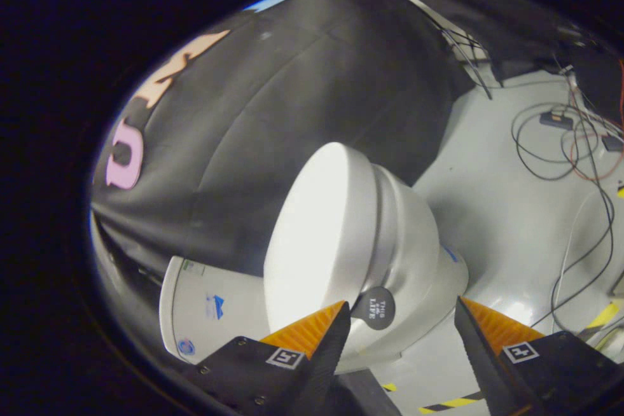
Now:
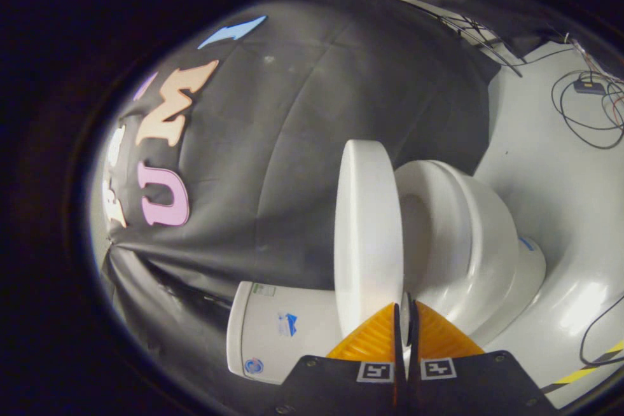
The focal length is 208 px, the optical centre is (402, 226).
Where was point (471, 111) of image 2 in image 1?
[428, 124]
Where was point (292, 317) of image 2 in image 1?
[219, 300]
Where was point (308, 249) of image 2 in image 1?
[239, 233]
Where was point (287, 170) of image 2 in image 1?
[237, 149]
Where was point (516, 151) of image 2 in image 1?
[459, 168]
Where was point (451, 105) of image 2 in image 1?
[410, 115]
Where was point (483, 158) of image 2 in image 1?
[426, 170]
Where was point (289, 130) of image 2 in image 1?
[252, 109]
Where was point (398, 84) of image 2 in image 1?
[368, 85]
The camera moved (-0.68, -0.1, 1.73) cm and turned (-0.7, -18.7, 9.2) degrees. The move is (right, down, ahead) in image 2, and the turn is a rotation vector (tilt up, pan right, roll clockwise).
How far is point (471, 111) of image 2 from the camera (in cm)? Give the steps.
In image 1: (428, 124)
Lens distortion: too large to triangulate
Depth ≈ 63.5 cm
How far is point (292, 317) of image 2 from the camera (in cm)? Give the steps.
In image 1: (219, 300)
Lens distortion: too large to triangulate
Depth ≈ 42.6 cm
